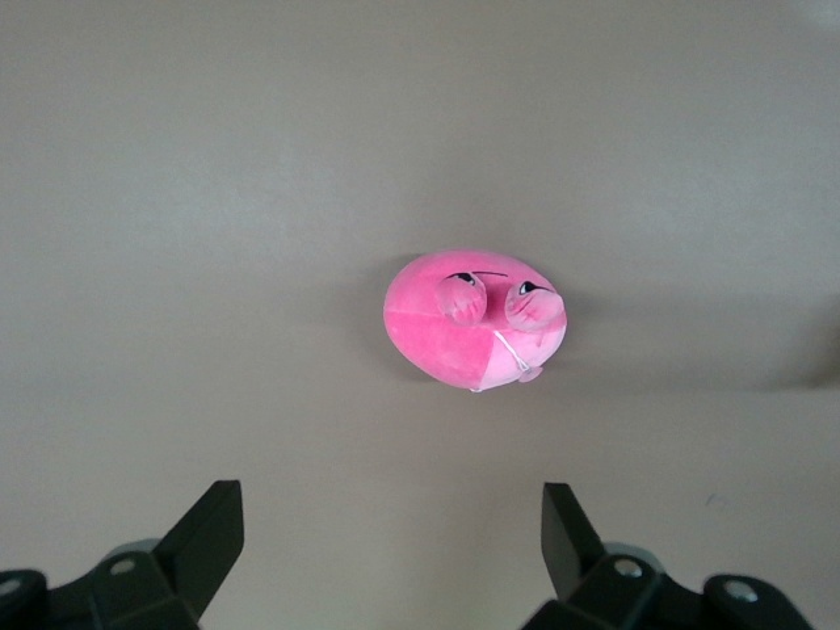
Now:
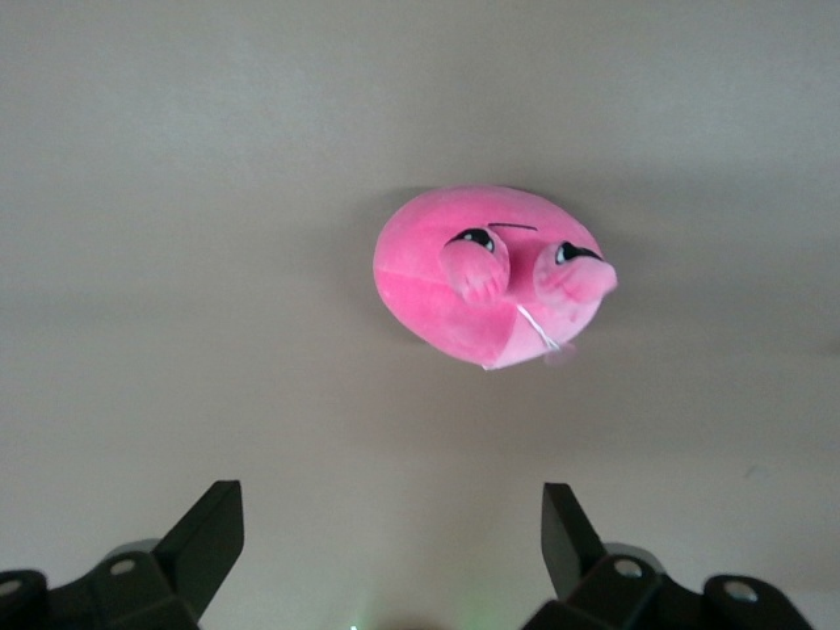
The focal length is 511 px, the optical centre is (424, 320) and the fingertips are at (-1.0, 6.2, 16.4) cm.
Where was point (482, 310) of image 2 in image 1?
[467, 335]
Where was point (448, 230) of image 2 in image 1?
[441, 276]
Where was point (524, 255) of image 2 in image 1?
[498, 294]
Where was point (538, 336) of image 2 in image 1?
[512, 358]
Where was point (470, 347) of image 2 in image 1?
[459, 369]
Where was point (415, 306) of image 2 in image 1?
[416, 338]
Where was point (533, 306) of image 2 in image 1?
[506, 331]
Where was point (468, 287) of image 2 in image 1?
[456, 308]
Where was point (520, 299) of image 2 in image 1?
[496, 326]
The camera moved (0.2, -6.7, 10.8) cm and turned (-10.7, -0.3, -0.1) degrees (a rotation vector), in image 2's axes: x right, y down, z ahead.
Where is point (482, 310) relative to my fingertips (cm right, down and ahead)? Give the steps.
Match in image 1: (467, 335)
Lens distortion: small
Corrected for the turn = (467, 335) rotated by (10.7, 0.3, 0.1) degrees = (470, 239)
Parallax in y = 239 − 310 = -71 px
Pixels from centre = 239 − 320 = -81 px
Depth = (focal length × move down − pixels from centre × move ahead) ÷ parallax = (511 × (-6.7) − (-81) × 10.8) ÷ (-71) = (-3423.7 − (-874.8)) ÷ (-71) = -2548.9 ÷ (-71) = 35.9 cm
Right of the camera = (x − centre x) × depth ÷ focal length = (482 − 424) × 35.9 ÷ 511 = 4.1 cm
Down from the camera = (y − centre y) × depth ÷ focal length = (310 − 320) × 35.9 ÷ 511 = -0.7 cm
From the fingertips = (right, down, depth) − fingertips = (4.1, -0.7, 35.9) − (-1.0, 6.2, 16.4) = (5.1, -6.9, 19.5) cm
Would closing now pinch that exact spot? no
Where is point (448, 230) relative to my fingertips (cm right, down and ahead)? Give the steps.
Match in image 1: (441, 276)
Lens distortion: small
Corrected for the turn = (441, 276) rotated by (10.7, 0.3, 0.1) degrees = (444, 177)
Parallax in y = 177 − 230 = -53 px
Pixels from centre = 177 − 320 = -143 px
Depth = (focal length × move down − pixels from centre × move ahead) ÷ parallax = (511 × (-6.7) − (-143) × 10.8) ÷ (-53) = (-3423.7 − (-1544.4)) ÷ (-53) = -1879.3 ÷ (-53) = 35.5 cm
Right of the camera = (x − centre x) × depth ÷ focal length = (448 − 424) × 35.5 ÷ 511 = 1.7 cm
Down from the camera = (y − centre y) × depth ÷ focal length = (230 − 320) × 35.5 ÷ 511 = -6.3 cm
From the fingertips = (right, down, depth) − fingertips = (1.7, -6.3, 35.5) − (-1.0, 6.2, 16.4) = (2.7, -12.5, 19.1) cm
Would closing now pinch that exact spot? no
